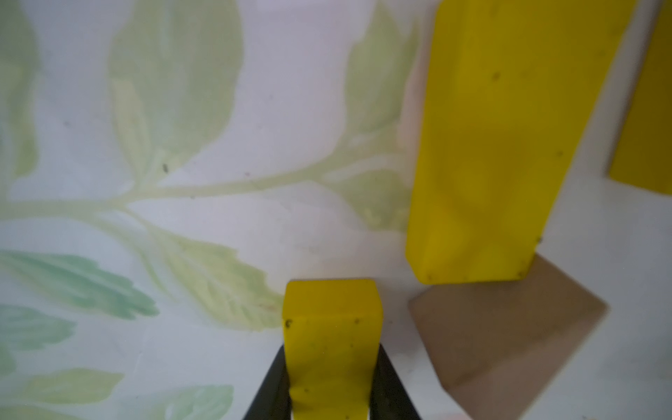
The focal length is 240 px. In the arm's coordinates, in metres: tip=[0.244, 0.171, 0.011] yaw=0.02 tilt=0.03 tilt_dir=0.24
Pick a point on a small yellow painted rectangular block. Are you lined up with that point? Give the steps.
Small yellow painted rectangular block: at (333, 327)
Where the gripper would land: (331, 353)
Error right in the image ≈ 0.001 m
Error up in the image ≈ 0.029 m
Image right, in the arm's axes = (cos(yaw), sin(yaw)) = (cos(0.02), sin(0.02)) = (1.000, 0.020)
Image up, in the arm's axes = (-sin(yaw), cos(yaw)) = (-0.020, 1.000)
Move = error right × image right + error up × image up = 0.001 × (1.000, 0.020) + 0.029 × (-0.020, 1.000) = (0.000, 0.029) m
Goal = tip + move = (0.244, 0.171) + (0.000, 0.029) = (0.244, 0.200) m
Distance to move = √(0.000² + 0.029²) = 0.029 m
Lined up (within 0.02 m)? 0.029 ≥ 0.02, so no
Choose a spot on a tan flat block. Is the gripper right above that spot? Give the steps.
Tan flat block: at (509, 327)
Where the gripper would land: (331, 353)
Error right in the image ≈ 0.046 m
Error up in the image ≈ 0.037 m
Image right, in the arm's axes = (cos(yaw), sin(yaw)) = (cos(0.02), sin(0.02)) = (1.000, 0.020)
Image up, in the arm's axes = (-sin(yaw), cos(yaw)) = (-0.020, 1.000)
Move = error right × image right + error up × image up = 0.046 × (1.000, 0.020) + 0.037 × (-0.020, 1.000) = (0.045, 0.038) m
Goal = tip + move = (0.244, 0.171) + (0.045, 0.038) = (0.289, 0.209) m
Distance to move = √(0.045² + 0.038²) = 0.059 m
Lined up (within 0.02 m)? 0.059 ≥ 0.02, so no
